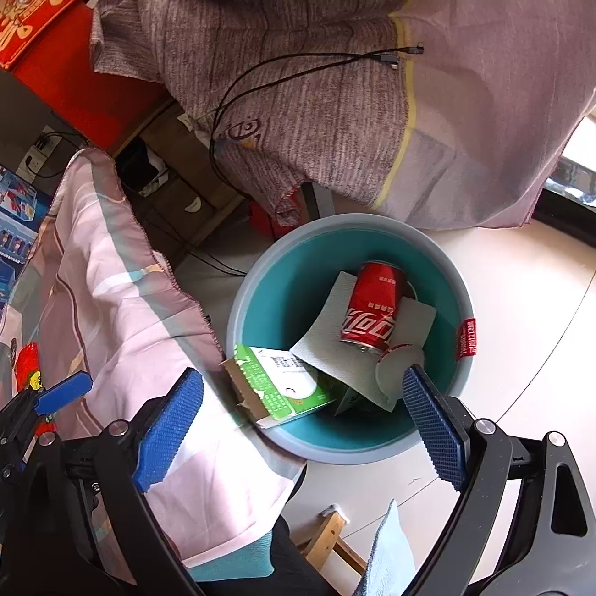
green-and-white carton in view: true
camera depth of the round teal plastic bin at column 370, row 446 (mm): 208
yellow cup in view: false
